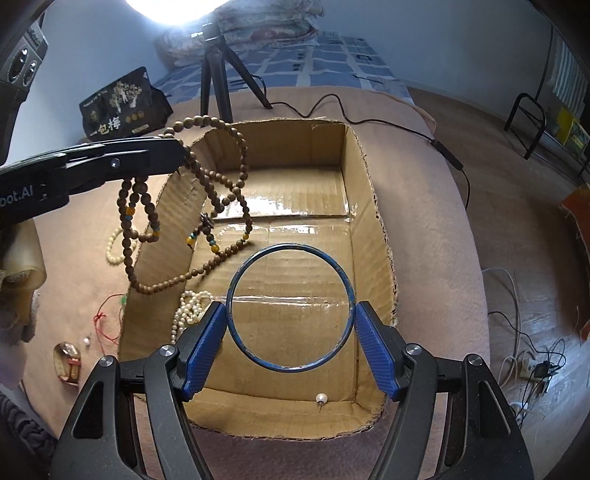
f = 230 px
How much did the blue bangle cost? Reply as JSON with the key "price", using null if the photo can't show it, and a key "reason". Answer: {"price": null, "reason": "The photo does not show what the bangle cost."}
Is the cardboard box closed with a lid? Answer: No, the cardboard box is open at the top.
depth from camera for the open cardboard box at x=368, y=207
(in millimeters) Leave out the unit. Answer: 161
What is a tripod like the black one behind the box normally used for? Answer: A tripod is normally used to hold something such as a light or camera steady.
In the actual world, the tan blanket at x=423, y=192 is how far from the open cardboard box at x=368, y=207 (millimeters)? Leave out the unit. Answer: 136
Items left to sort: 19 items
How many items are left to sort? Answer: There are 19 items left to sort.
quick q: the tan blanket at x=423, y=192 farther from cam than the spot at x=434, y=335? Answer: Yes.
